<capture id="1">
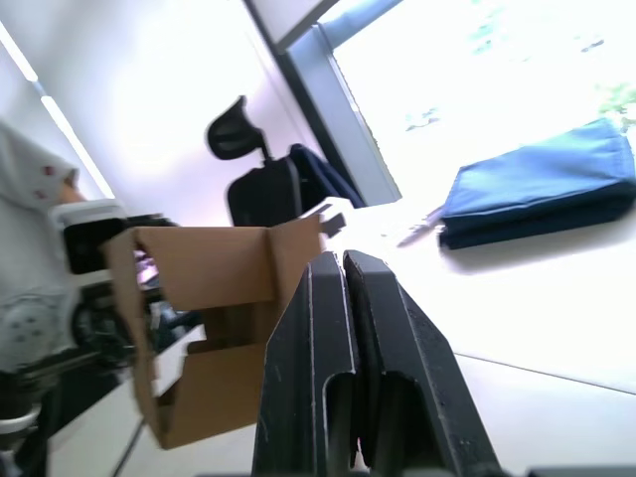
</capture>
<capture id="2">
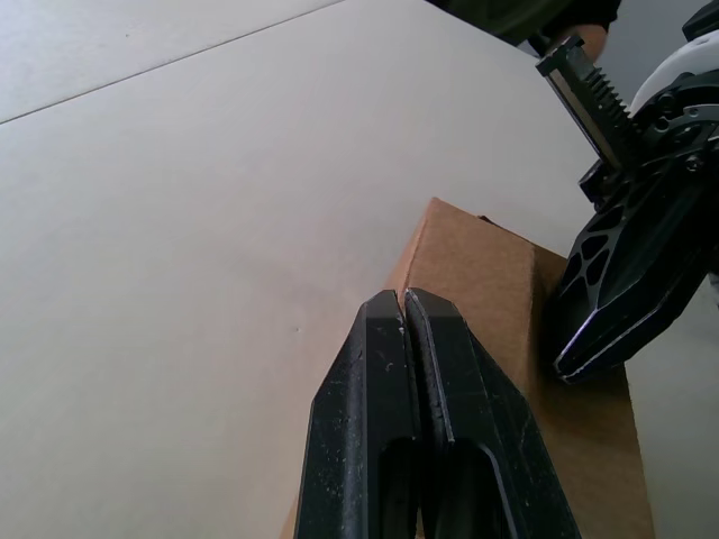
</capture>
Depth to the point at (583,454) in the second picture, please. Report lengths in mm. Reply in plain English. The point at (583,454) in the second picture is at a depth of 98 mm.
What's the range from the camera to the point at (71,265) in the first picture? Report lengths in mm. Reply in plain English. The point at (71,265) in the first picture has a depth from the camera of 253 mm.
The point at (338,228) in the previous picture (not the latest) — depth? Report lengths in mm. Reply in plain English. The point at (338,228) in the previous picture (not the latest) lies at roughly 847 mm from the camera.
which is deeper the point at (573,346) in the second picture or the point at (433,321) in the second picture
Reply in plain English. Seen from the camera, of the point at (573,346) in the second picture and the point at (433,321) in the second picture the further one is the point at (573,346) in the second picture.
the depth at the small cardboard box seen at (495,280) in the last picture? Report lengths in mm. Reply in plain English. The z-distance from the camera to the small cardboard box seen at (495,280) in the last picture is 118 mm.
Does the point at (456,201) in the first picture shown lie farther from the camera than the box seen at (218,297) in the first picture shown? yes
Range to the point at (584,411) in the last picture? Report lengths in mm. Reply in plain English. Along the camera's viewing axis, the point at (584,411) in the last picture is 106 mm out.
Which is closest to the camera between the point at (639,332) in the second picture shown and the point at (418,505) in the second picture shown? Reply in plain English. Weighing the point at (639,332) in the second picture shown against the point at (418,505) in the second picture shown for camera distance, the nearer is the point at (418,505) in the second picture shown.
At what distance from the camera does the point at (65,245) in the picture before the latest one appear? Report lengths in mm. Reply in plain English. The point at (65,245) in the picture before the latest one is at a depth of 249 mm.
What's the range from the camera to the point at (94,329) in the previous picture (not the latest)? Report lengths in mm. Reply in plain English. The distance from the camera to the point at (94,329) in the previous picture (not the latest) is 269 mm.
